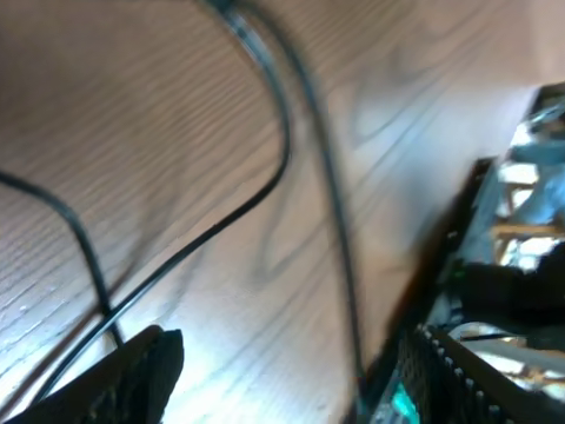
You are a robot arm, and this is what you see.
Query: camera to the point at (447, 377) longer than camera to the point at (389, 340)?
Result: no
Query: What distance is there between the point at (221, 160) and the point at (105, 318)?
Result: 10.5 cm
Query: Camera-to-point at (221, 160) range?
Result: It's 23.0 cm away.
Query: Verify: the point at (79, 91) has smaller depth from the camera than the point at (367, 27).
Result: yes
